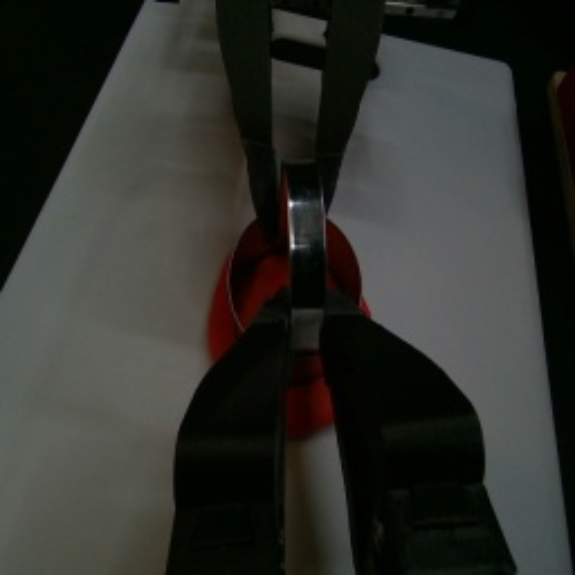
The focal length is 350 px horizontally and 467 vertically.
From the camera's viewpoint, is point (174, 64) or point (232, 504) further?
point (174, 64)

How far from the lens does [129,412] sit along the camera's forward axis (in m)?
0.171

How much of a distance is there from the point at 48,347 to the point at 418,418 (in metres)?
0.182

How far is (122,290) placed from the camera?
0.628ft

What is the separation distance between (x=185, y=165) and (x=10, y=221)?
0.101 meters

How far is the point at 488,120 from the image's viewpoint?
0.258 metres

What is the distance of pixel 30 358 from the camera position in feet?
0.575

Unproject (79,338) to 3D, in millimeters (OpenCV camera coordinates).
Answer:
(-108, 20, 181)

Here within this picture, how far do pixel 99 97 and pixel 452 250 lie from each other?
244 millimetres

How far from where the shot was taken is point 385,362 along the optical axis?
0.313 feet

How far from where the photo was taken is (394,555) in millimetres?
71

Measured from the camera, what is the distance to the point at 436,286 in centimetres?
20.9

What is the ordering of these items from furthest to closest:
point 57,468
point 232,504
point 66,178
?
point 66,178, point 57,468, point 232,504

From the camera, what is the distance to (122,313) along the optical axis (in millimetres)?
187

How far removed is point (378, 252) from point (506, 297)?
0.078 meters

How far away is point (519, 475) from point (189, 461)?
177 mm

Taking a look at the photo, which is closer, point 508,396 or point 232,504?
point 232,504

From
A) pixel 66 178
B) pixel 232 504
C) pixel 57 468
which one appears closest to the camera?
pixel 232 504

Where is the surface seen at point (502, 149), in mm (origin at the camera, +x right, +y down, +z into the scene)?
(154, -74, 250)

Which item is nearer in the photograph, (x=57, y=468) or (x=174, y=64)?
(x=57, y=468)

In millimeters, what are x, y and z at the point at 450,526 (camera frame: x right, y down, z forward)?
(31, 34, 66)

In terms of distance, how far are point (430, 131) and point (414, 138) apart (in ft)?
0.046

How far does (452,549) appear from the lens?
6.4 cm
